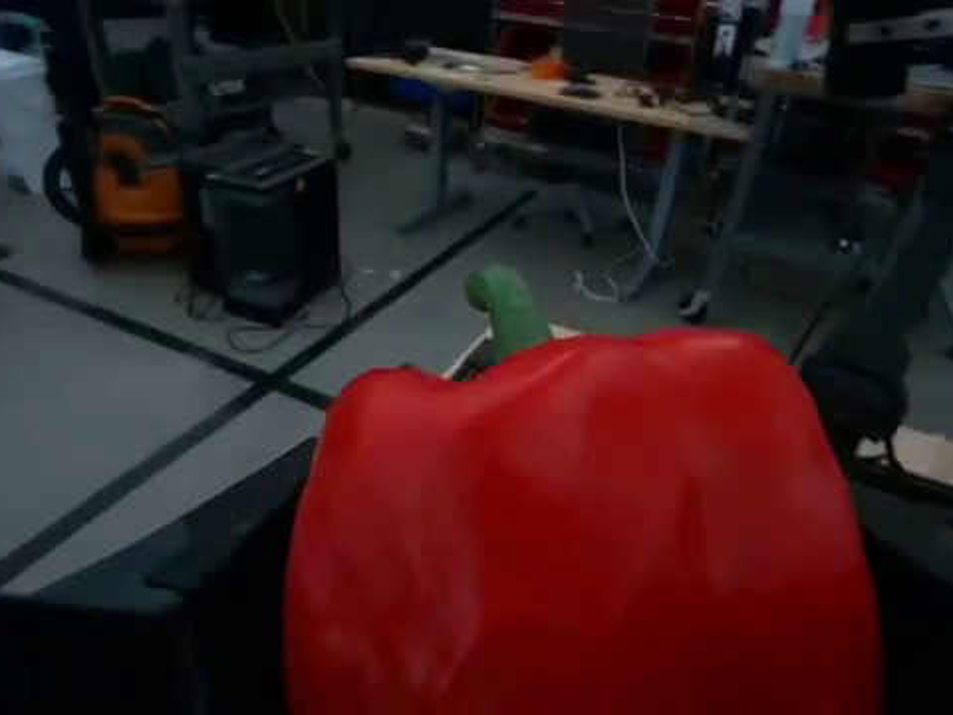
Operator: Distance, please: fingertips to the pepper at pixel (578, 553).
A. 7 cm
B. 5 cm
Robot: B. 5 cm
